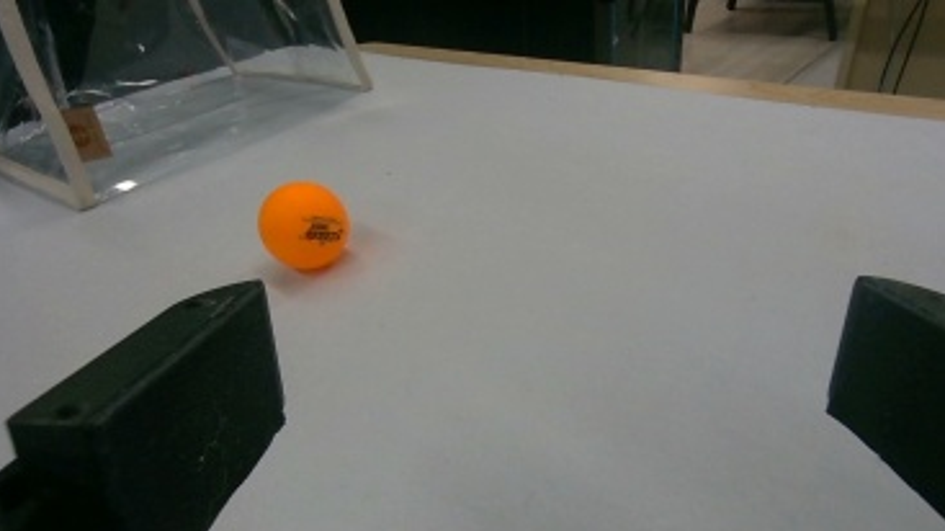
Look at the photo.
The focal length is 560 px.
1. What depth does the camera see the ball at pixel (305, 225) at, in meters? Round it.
Maybe 0.25 meters.
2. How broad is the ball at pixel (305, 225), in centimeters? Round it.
My estimate is 4 centimeters.
